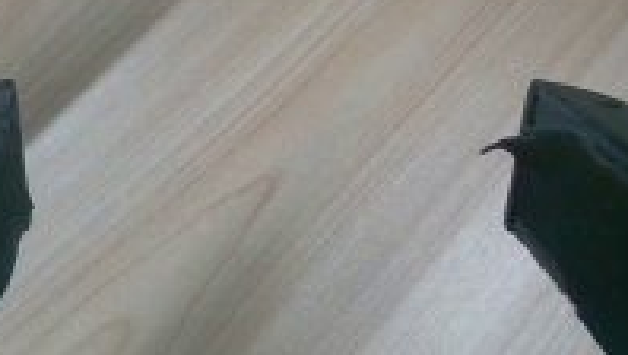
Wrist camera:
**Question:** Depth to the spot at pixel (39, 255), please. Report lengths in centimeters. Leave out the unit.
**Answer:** 15.4

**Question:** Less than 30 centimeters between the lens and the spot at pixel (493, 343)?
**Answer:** Yep

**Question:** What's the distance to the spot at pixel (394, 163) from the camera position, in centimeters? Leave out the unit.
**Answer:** 17.8

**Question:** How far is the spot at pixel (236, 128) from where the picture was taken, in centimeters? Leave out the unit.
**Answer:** 17.2

